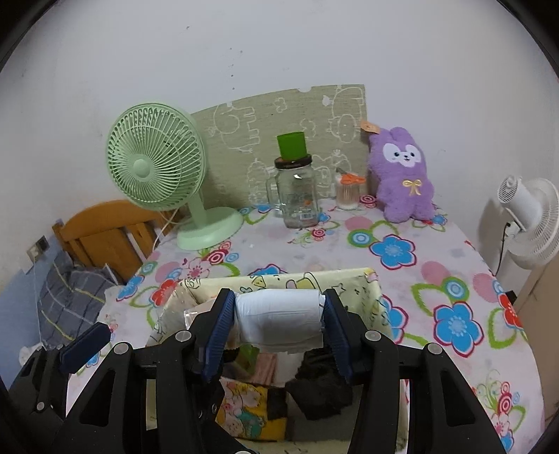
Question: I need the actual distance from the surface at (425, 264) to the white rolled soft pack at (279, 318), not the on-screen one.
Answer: 29 centimeters

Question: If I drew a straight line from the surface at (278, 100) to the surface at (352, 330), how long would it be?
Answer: 49 centimeters

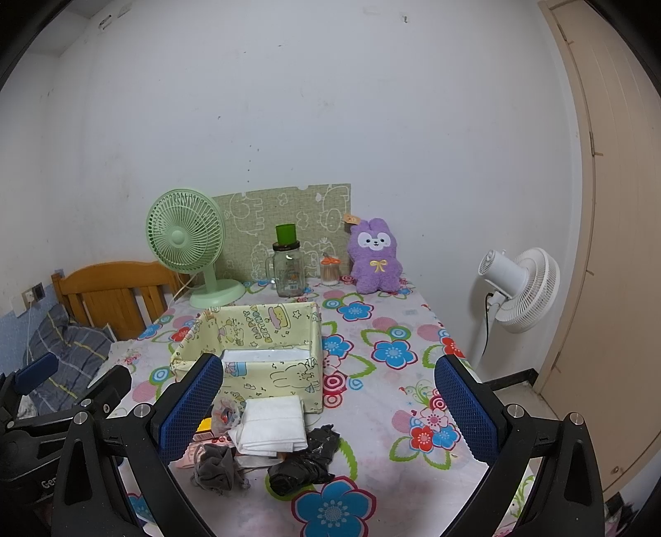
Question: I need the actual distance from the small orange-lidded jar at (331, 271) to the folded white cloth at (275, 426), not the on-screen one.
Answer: 52 centimeters

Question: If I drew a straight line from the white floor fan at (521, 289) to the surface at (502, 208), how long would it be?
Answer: 31 centimeters

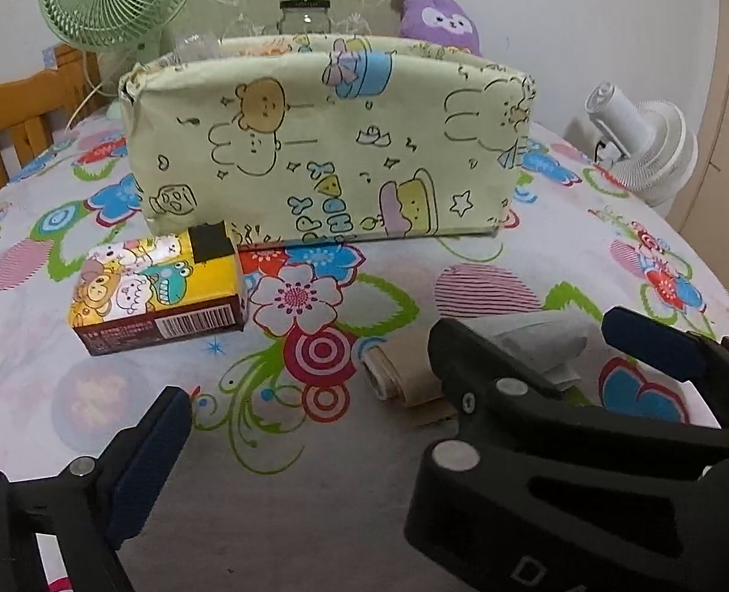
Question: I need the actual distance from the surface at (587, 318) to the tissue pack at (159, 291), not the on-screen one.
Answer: 20 centimeters

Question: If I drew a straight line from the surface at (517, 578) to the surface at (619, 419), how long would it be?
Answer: 4 centimeters

